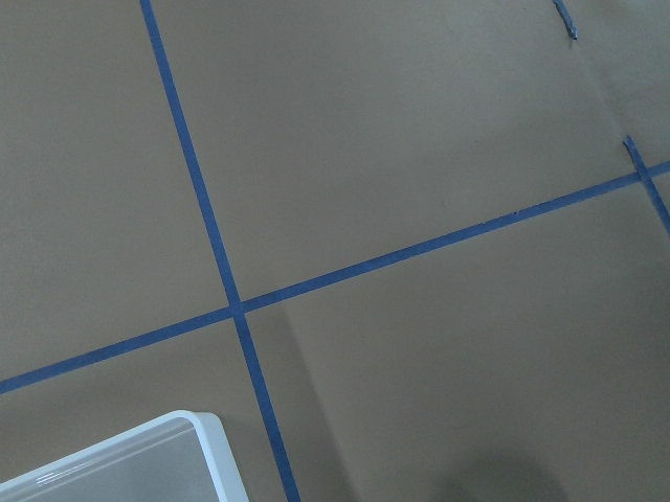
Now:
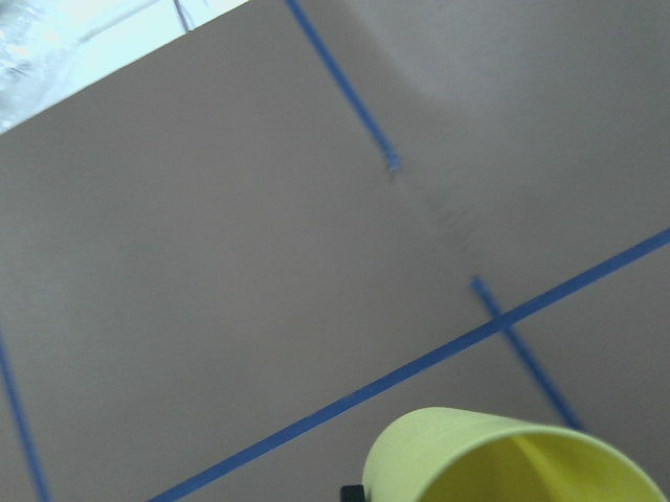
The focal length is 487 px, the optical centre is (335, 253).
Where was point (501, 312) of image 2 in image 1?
[647, 166]
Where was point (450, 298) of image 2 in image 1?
[609, 149]
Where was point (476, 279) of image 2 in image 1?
[630, 137]
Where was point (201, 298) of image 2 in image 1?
[393, 109]
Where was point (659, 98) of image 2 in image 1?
out of view
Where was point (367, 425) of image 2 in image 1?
[535, 234]
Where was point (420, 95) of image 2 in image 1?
out of view
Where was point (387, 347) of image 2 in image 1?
[556, 178]
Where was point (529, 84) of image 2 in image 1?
out of view
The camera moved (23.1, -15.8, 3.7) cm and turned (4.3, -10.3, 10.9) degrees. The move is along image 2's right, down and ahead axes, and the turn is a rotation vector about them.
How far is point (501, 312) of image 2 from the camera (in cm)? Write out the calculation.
Match in image 1: (647, 166)
Lens distortion: small
With the camera's turn undone = (647, 166) rotated by (-4.3, 10.3, -10.9) degrees = (758, 120)
Disparity in x = 758 − 501 = 257 px
Pixels from centre = 758 − 335 = 423 px
Depth = (focal length × move right − pixels from centre × move ahead) ÷ disparity = (487 × 23.1 − 423 × 3.7) ÷ 257 = (11249.7 − 1565.1) ÷ 257 = 9684.6 ÷ 257 = 37.7 cm
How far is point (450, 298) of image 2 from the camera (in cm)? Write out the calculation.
Match in image 1: (609, 149)
Lens distortion: small
With the camera's turn undone = (609, 149) rotated by (-4.3, 10.3, -10.9) degrees = (706, 112)
Disparity in x = 706 − 450 = 256 px
Pixels from centre = 706 − 335 = 371 px
Depth = (focal length × move right − pixels from centre × move ahead) ÷ disparity = (487 × 23.1 − 371 × 3.7) ÷ 256 = (11249.7 − 1372.7) ÷ 256 = 9877 ÷ 256 = 38.6 cm
